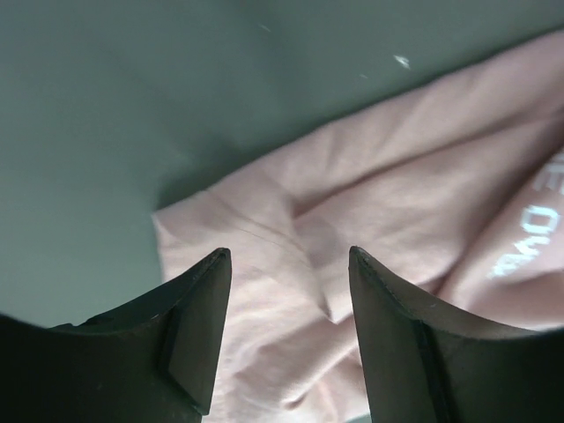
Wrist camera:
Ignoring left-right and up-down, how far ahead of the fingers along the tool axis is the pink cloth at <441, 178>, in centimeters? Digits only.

3.5

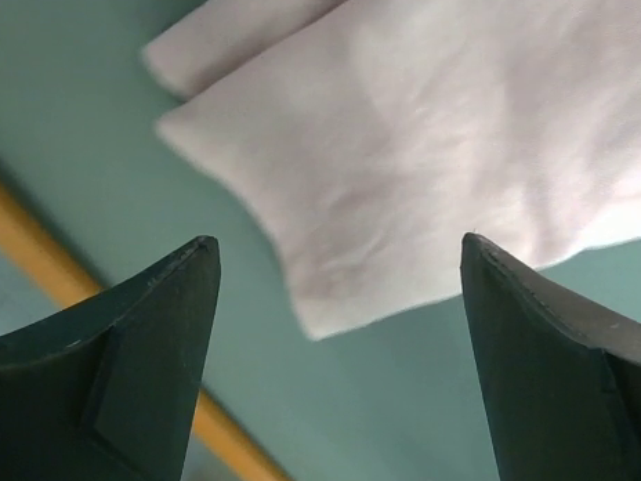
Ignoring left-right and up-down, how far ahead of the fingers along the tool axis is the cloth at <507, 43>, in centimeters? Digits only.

6.5

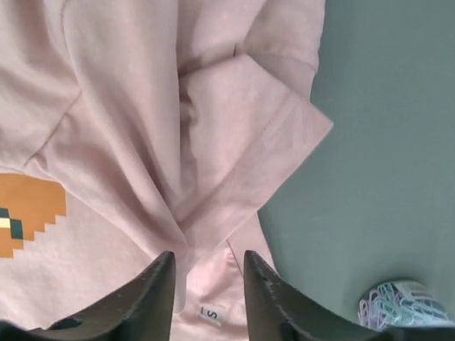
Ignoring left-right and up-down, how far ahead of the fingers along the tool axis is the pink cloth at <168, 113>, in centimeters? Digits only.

5.5

